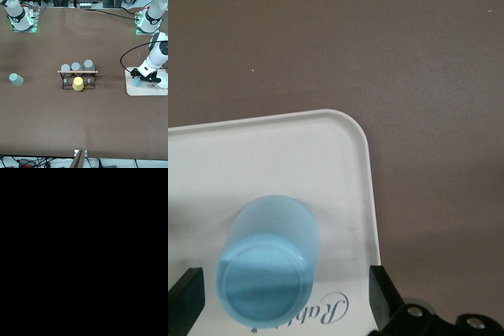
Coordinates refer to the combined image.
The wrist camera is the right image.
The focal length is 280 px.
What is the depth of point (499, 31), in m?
0.238
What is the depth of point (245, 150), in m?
0.233
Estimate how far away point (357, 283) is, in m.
0.242
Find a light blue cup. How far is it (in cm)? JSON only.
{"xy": [267, 262], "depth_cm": 15.1}
